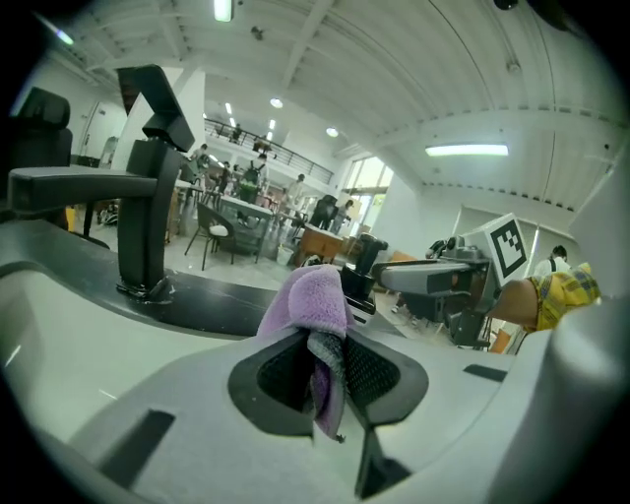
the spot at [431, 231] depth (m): 3.18
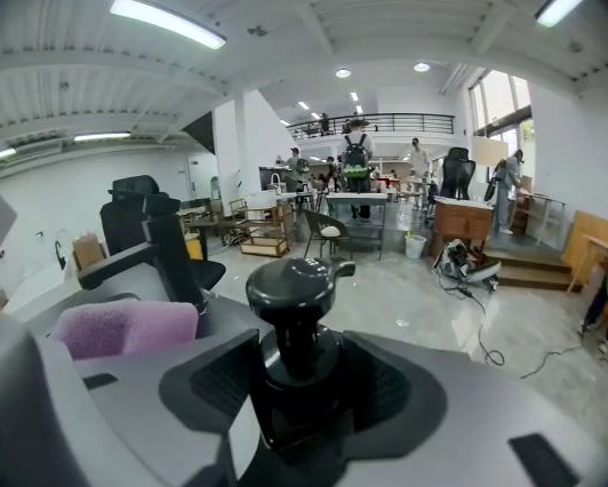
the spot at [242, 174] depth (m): 2.76
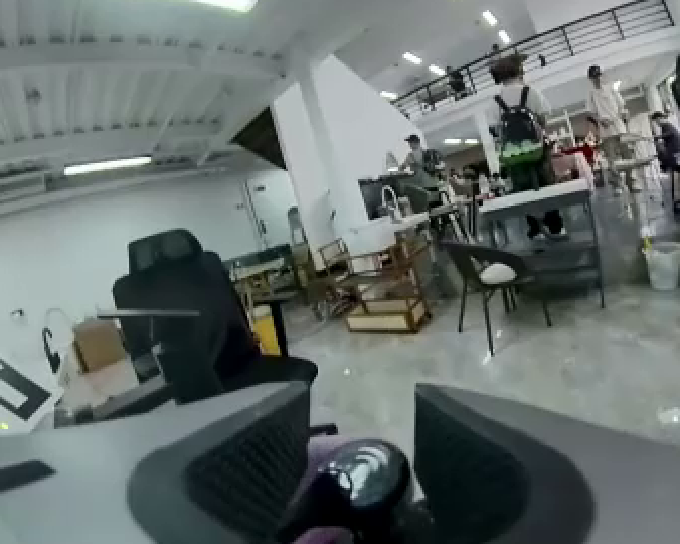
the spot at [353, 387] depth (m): 1.82
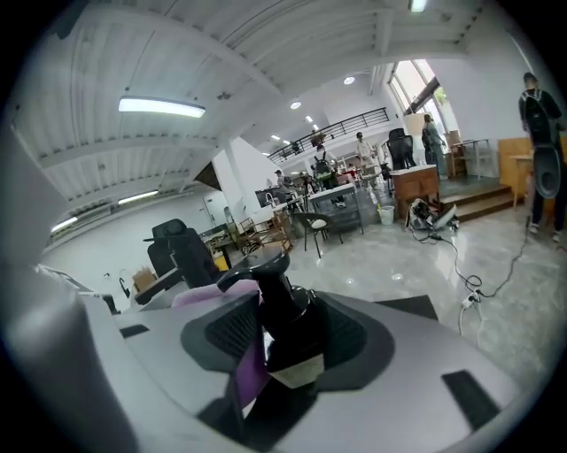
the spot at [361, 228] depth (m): 2.12
